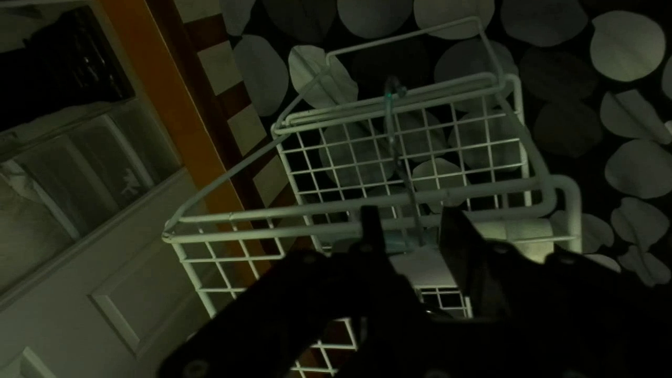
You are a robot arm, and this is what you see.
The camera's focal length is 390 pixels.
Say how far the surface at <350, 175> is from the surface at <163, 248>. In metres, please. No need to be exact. About 1.0 metres.
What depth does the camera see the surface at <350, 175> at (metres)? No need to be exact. About 0.6 metres.
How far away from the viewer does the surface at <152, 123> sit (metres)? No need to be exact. About 1.7 metres.
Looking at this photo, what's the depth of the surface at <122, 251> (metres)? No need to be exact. About 1.2 metres.
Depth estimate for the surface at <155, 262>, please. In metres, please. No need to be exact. About 1.3 metres.
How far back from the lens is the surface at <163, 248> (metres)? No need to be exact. About 1.3 metres.
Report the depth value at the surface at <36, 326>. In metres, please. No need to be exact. About 1.0 metres.
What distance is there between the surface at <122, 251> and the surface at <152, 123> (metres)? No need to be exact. About 0.7 metres.
